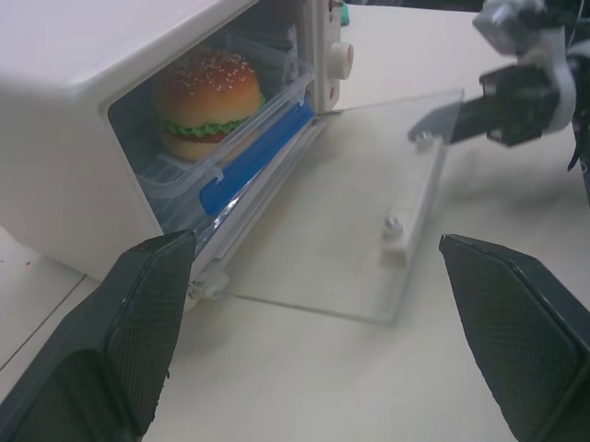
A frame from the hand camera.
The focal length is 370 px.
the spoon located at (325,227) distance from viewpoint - Not visible.
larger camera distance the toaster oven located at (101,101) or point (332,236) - Point (332,236).
